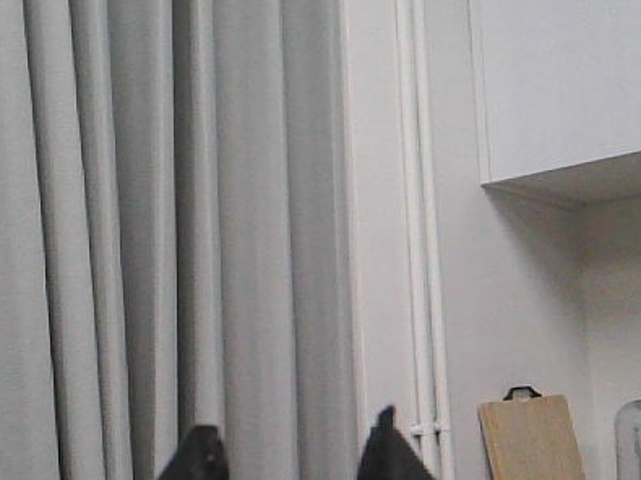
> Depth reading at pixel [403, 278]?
approx. 1.147 meters
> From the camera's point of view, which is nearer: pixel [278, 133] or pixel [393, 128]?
pixel [278, 133]
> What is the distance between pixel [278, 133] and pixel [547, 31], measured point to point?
approx. 0.548 meters
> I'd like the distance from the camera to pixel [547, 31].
approx. 1.262 meters
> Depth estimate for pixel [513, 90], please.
approx. 1.290 meters
